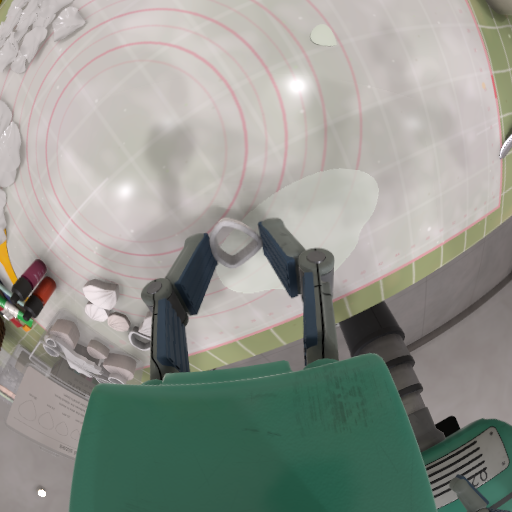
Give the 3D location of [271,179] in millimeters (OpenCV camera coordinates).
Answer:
(11, -52, 152)

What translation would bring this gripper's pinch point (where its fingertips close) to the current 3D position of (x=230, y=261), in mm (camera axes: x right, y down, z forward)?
(-5, 5, 13)

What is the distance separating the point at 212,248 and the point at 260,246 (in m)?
0.027

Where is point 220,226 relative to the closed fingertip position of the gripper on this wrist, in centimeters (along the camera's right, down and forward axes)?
(-0.9, -1.4, -0.4)

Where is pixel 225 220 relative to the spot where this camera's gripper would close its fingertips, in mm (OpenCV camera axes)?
(-6, -17, -5)

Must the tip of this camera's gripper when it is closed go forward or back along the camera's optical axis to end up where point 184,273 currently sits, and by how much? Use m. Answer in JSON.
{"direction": "back", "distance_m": 0.026}

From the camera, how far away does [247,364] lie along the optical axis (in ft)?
5.507

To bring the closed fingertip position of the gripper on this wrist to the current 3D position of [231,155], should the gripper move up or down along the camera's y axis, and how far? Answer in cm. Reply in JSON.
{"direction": "up", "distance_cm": 6.3}

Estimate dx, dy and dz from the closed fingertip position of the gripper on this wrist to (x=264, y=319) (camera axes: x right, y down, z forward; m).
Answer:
(0.019, 0.067, 0.107)

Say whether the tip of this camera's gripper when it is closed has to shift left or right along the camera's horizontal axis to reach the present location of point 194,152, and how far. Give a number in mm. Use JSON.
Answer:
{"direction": "left", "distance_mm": 30}

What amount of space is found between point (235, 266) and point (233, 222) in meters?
0.029

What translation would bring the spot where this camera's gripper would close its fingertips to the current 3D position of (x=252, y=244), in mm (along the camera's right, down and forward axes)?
(8, -5, 11)

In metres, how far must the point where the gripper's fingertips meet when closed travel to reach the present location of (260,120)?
0.084

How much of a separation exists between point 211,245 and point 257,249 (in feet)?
0.086

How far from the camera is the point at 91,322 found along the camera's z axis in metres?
0.226

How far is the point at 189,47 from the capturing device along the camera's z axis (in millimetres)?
97

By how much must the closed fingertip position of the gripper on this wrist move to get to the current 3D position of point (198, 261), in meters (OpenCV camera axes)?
(-0.018, 0.005, -0.013)

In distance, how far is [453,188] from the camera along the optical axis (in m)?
0.159

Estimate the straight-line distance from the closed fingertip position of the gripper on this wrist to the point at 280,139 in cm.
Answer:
7.9

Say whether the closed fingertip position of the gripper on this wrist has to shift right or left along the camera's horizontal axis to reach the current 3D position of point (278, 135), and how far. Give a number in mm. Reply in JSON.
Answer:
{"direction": "right", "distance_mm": 25}
